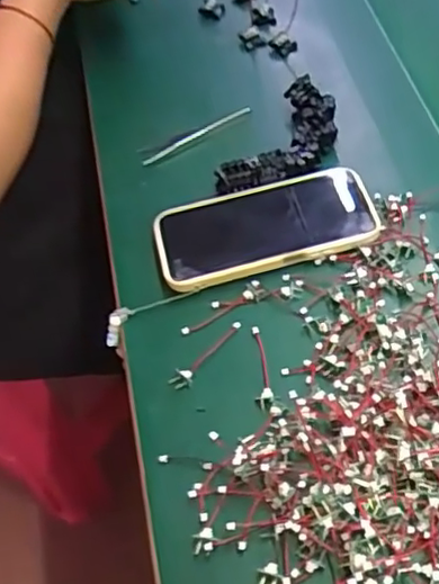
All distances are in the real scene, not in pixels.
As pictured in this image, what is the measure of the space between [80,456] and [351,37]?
753 mm

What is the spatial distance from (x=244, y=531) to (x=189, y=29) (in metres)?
0.562

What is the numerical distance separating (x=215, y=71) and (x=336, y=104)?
17.1cm

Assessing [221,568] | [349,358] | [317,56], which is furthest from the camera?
[317,56]

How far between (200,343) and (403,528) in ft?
0.638

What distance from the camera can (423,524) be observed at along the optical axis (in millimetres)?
372

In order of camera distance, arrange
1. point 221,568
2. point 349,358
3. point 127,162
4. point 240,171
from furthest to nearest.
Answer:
point 127,162 > point 240,171 > point 349,358 > point 221,568

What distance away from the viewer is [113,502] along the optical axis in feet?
3.767

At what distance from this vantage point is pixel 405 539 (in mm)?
369

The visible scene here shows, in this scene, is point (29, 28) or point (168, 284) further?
point (29, 28)

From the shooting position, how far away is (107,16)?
2.361 ft

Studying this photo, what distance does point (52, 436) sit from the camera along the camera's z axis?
1.109 metres

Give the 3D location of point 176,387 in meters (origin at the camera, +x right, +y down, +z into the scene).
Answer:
(-0.029, 0.068, 0.469)

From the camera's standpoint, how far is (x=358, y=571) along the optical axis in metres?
0.356

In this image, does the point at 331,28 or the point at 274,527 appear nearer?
the point at 274,527

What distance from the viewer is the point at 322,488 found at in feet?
1.247

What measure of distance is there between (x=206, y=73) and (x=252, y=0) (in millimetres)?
96

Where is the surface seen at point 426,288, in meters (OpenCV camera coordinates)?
(0.153, -0.002, 0.484)

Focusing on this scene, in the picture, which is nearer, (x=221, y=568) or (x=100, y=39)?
(x=221, y=568)

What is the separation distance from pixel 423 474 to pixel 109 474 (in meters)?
0.832

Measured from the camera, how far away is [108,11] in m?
0.718

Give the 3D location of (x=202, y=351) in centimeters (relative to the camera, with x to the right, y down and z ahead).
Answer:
(-1.1, 4.4, 48.2)

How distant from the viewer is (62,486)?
1.137m
